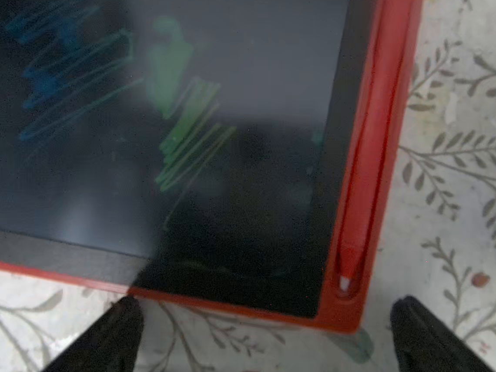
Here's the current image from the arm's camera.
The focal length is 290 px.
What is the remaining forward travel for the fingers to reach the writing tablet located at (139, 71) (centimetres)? 3.0 centimetres
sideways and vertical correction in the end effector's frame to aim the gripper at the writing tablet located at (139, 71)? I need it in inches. 1.7 inches left, 2.6 inches up
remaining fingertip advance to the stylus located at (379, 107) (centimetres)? 3.1 centimetres
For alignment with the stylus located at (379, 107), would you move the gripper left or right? right
